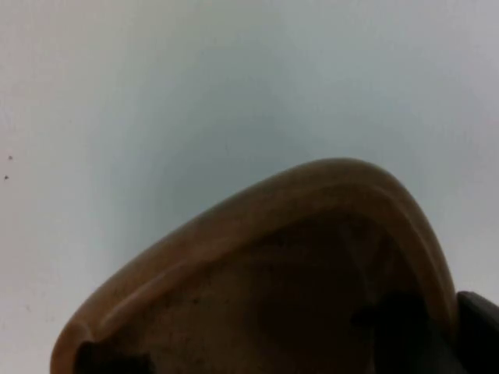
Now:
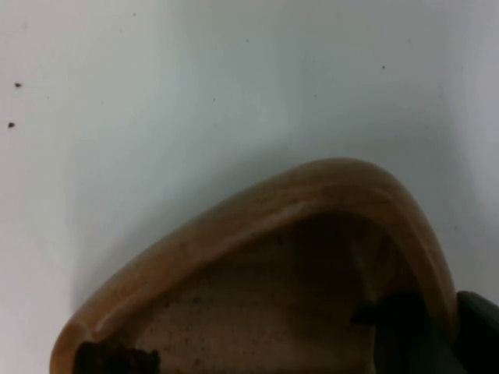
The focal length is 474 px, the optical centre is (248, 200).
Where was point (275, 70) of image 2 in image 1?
[149, 140]
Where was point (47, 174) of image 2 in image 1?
[27, 201]
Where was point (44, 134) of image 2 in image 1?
[26, 180]
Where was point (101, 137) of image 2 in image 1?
[57, 179]
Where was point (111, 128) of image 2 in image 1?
[62, 175]
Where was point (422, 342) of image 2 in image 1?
on the gripper
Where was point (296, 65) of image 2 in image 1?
[160, 137]
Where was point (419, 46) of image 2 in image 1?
[221, 124]
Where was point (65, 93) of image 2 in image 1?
[38, 159]
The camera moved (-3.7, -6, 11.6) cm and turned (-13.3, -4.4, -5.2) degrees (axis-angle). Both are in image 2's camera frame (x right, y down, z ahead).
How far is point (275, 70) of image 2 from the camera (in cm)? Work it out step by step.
Same point in image 1: (149, 140)
Lens distortion: small
Corrected for the turn = (149, 140) rotated by (13.3, 4.4, 5.2) degrees = (193, 17)
Shift in x = 193 - 275 = -82 px
Pixels from centre = 193 - 248 = -55 px
Depth = (focal length * move right - pixels from centre * move ahead) / shift = (474 * (-3.7) - (-55) * 11.6) / (-82) = (-1753.8 - (-638)) / (-82) = -1115.8 / (-82) = 13.6 cm
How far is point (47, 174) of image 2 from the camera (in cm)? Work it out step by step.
Same point in image 1: (27, 201)
Lens distortion: small
Corrected for the turn = (27, 201) rotated by (13.3, 4.4, 5.2) degrees = (70, 72)
Shift in y = 72 - 174 = -102 px
Pixels from centre = 72 - 200 = -128 px
Depth = (focal length * move down - pixels from centre * move ahead) / shift = (474 * (-6) - (-128) * 11.6) / (-102) = (-2844 - (-1484.8)) / (-102) = -1359.2 / (-102) = 13.3 cm
